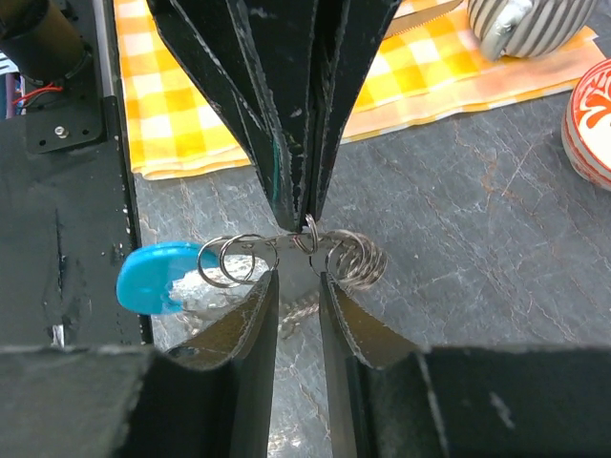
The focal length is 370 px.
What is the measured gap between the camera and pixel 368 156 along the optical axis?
32.8cm

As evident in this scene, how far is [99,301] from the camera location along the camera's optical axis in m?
0.299

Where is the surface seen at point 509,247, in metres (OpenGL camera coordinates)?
(0.165, -0.014, -0.298)

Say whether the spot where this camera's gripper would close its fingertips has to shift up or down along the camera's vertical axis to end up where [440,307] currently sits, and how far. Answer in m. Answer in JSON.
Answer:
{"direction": "down", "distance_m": 0.039}

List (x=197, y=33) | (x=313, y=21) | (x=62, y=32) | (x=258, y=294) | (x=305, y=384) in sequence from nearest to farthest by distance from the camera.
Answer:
(x=313, y=21)
(x=197, y=33)
(x=258, y=294)
(x=305, y=384)
(x=62, y=32)

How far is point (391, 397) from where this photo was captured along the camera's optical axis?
0.157ft

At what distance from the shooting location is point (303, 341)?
284 millimetres

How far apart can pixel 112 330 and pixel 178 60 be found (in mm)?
248

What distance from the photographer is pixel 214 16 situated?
0.312 ft

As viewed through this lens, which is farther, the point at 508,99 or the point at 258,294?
the point at 508,99

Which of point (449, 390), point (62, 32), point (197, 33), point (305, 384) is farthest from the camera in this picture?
point (62, 32)

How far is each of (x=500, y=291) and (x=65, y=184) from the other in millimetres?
379

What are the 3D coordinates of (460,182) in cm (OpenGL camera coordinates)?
(13.3, 4.0, -31.7)

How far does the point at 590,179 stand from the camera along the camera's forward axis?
0.284 metres

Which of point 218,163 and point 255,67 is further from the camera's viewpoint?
point 218,163

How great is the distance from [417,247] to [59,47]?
1.184 feet

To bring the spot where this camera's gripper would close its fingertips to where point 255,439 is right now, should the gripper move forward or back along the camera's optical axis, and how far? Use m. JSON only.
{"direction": "back", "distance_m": 0.053}

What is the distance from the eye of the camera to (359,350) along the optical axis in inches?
3.01

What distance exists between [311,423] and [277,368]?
0.147 feet

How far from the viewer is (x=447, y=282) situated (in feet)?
0.958

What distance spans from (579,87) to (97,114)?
40.1cm

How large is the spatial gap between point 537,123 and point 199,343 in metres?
0.361

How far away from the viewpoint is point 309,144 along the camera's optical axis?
0.099 metres

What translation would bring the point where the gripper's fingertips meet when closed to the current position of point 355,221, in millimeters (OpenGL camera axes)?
(45, 28, -161)

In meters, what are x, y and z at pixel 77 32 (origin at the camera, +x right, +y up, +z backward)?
(-0.219, 0.191, -0.357)

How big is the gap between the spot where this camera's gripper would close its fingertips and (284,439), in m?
0.173

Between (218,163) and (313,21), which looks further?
(218,163)
